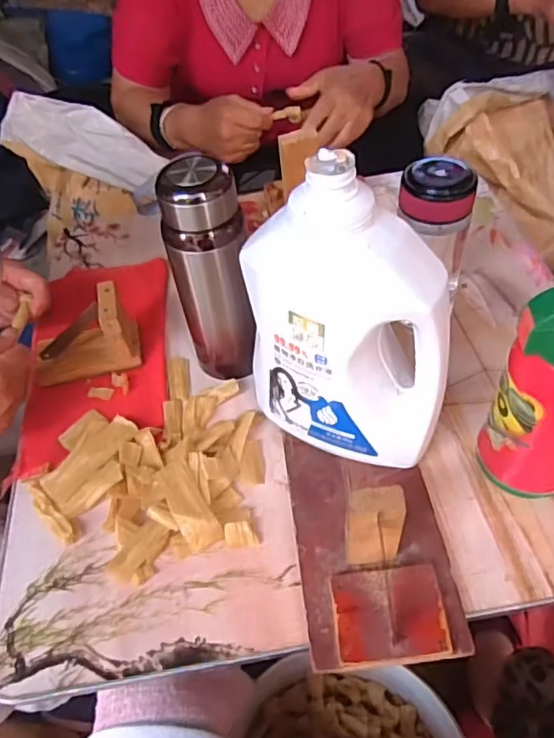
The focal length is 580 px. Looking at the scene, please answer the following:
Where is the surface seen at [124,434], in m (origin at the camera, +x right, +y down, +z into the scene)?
(-0.148, 0.064, 0.561)

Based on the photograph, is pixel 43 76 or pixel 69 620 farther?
pixel 43 76

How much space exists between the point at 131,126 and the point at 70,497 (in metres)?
0.674

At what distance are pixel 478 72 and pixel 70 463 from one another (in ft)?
4.087

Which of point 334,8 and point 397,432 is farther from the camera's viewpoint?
point 334,8

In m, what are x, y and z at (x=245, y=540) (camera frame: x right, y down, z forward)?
(-0.027, 0.147, 0.495)

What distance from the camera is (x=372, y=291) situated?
0.372 meters

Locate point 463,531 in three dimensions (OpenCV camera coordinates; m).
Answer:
(0.159, 0.138, 0.491)

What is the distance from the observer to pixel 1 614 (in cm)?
48.3

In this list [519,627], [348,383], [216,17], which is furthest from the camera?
[216,17]

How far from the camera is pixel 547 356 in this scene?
392mm

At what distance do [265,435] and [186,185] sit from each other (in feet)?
0.803

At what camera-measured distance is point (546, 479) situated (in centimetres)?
50.2

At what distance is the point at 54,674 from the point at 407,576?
0.283 metres

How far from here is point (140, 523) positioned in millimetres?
506

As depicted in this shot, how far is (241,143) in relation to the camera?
2.611ft

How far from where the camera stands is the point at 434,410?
462 millimetres

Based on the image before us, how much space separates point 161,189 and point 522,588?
0.431 metres

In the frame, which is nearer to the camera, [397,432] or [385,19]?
[397,432]

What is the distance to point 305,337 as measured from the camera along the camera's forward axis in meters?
0.420

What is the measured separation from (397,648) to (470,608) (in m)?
0.073

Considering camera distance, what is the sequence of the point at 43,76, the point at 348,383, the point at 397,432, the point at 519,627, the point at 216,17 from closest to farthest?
1. the point at 348,383
2. the point at 397,432
3. the point at 519,627
4. the point at 216,17
5. the point at 43,76

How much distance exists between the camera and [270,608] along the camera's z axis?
461mm
